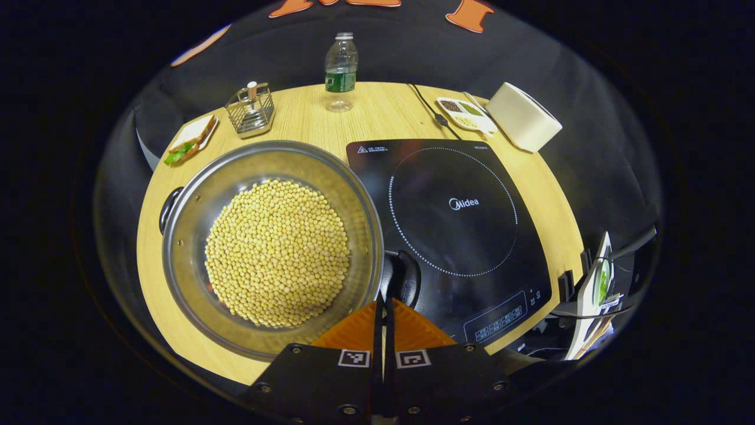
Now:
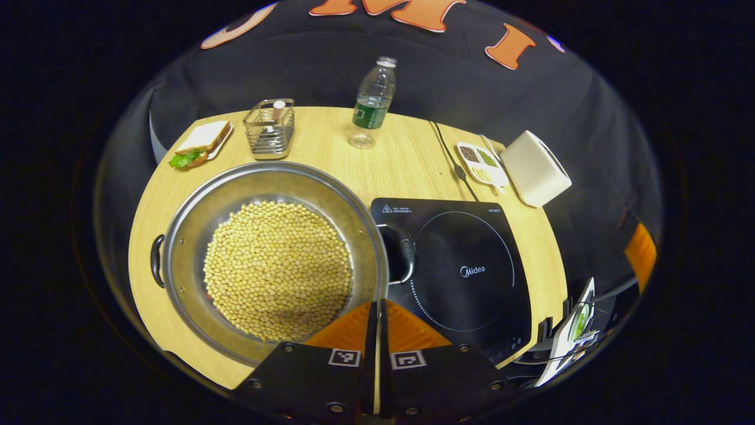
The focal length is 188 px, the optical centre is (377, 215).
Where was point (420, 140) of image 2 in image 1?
[399, 99]
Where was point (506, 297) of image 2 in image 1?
[513, 235]
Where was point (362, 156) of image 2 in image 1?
[341, 118]
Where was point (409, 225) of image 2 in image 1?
[386, 162]
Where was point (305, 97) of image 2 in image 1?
[279, 82]
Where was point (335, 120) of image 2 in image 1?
[311, 94]
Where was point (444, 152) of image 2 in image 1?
[424, 105]
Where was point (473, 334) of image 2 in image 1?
[484, 277]
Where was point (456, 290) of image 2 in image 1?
[452, 228]
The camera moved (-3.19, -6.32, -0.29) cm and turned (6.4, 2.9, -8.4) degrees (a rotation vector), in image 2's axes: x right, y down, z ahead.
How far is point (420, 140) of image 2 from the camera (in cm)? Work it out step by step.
In image 1: (399, 99)
Lens distortion: too large to triangulate
Estimated depth ≈ 43.1 cm
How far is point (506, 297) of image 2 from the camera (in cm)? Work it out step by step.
In image 1: (513, 235)
Lens distortion: too large to triangulate
Estimated depth ≈ 21.5 cm
